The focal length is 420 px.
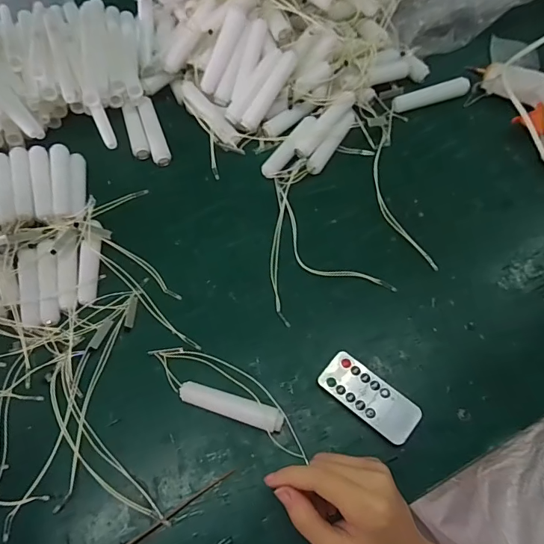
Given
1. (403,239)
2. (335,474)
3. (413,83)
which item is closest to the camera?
(335,474)

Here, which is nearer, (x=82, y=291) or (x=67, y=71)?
(x=82, y=291)

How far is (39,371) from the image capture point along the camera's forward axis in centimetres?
36.7

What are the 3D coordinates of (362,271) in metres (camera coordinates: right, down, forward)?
(0.088, 0.001, 0.425)

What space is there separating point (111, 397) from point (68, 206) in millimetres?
204

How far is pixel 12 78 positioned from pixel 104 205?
0.604 ft

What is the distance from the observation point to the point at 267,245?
435 millimetres

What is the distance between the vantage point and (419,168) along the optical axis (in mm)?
486

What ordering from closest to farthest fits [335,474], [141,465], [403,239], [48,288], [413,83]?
[335,474]
[141,465]
[48,288]
[403,239]
[413,83]

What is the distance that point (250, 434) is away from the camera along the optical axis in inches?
13.65

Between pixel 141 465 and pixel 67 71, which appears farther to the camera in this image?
pixel 67 71

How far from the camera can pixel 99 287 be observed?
15.98 inches

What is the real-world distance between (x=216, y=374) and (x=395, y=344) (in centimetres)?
16.4

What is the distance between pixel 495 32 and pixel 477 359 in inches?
17.69

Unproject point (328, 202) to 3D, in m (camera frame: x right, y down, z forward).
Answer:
(0.059, -0.073, 0.464)

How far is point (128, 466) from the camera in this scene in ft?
1.101

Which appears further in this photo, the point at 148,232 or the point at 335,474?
the point at 148,232

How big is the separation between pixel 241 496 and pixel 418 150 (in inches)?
15.95

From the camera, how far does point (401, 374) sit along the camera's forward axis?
0.375 meters

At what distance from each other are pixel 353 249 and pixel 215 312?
0.153m

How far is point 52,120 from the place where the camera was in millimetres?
509

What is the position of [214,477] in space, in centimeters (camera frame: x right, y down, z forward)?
(-4.7, 16.8, 33.4)

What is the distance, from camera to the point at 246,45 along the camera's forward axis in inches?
19.07
